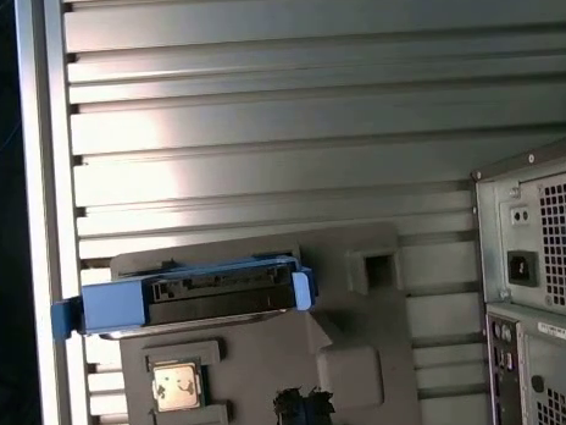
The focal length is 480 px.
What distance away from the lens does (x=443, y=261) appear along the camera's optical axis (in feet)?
1.22

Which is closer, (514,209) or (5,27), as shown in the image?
(514,209)

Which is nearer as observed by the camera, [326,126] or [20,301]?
[326,126]

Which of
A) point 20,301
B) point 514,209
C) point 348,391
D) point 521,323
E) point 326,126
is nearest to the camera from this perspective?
point 348,391

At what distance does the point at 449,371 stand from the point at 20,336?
110.2 cm

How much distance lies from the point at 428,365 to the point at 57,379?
284 mm

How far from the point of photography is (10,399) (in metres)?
1.13

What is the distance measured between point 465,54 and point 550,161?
141 mm

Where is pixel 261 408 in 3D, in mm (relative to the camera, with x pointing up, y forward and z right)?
(-146, 354, -16)

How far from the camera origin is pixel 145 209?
0.37 meters

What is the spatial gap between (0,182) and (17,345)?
1.301 feet

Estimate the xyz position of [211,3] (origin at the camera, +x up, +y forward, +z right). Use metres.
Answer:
(0.162, 0.379, -0.056)

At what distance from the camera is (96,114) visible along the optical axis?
14.58 inches

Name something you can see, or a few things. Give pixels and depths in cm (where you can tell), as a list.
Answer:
- grey fixture plate (372, 343)
- disk (190, 301): 21.2 cm
- square processor chip (175, 384): 34.1 cm

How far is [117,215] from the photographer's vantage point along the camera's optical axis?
36.6cm

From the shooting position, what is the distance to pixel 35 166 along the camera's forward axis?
1.197ft

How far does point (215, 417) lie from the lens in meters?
0.34

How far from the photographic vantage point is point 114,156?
14.60 inches
